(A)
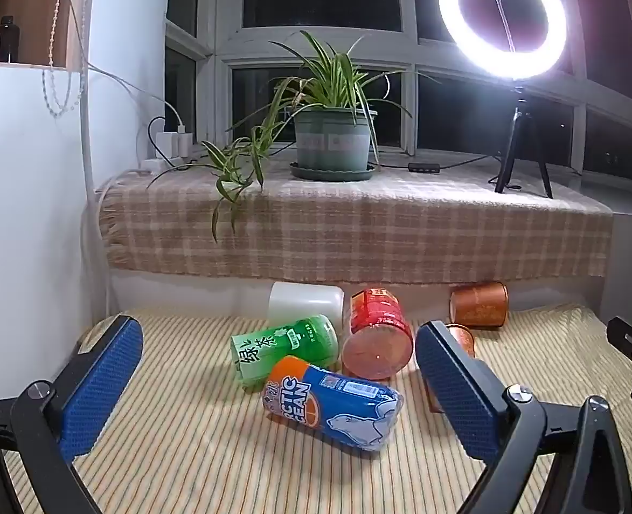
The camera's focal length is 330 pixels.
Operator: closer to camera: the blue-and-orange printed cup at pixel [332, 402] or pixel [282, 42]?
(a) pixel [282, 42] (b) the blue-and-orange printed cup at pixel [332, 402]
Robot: b
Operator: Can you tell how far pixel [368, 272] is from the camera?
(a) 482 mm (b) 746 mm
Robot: a
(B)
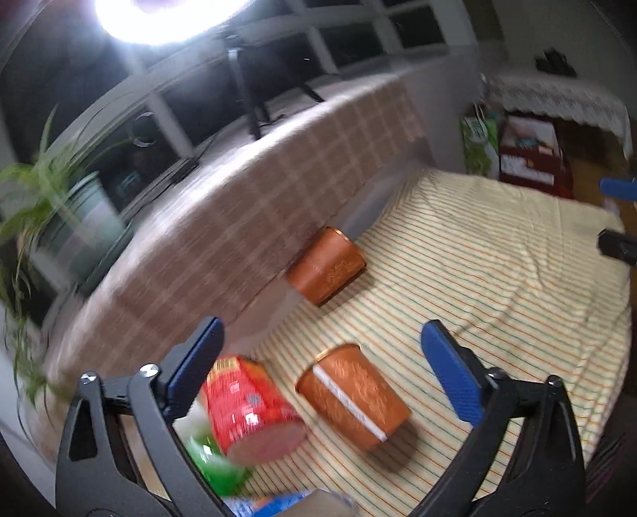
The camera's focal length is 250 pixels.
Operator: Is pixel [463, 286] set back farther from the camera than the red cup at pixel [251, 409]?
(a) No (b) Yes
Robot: b
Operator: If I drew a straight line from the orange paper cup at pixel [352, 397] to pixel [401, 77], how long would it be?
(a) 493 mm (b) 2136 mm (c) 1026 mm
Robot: a
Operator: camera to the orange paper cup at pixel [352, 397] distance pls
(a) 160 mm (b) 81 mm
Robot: a
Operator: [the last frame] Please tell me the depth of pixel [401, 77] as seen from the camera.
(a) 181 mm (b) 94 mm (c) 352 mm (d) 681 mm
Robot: c
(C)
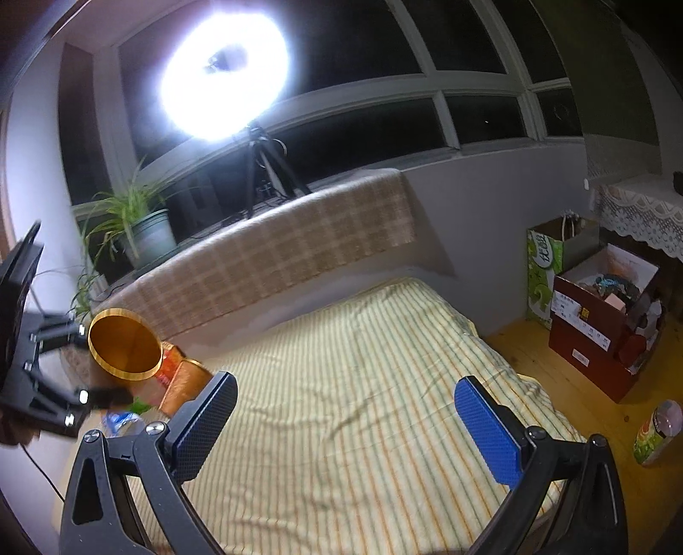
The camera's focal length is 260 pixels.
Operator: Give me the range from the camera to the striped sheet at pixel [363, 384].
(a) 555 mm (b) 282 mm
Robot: b
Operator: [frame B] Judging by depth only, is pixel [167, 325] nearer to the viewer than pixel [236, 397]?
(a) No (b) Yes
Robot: a
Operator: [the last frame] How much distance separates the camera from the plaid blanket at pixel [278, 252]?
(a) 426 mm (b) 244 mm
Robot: a
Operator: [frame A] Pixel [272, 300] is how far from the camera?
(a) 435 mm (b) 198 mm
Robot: a
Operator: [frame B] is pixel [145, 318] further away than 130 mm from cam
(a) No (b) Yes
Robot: b
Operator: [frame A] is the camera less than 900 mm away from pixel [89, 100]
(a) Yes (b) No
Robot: a
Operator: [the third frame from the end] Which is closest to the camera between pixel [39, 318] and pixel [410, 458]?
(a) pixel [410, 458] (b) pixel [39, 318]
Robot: a
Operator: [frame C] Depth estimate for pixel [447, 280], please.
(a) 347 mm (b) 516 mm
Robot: b
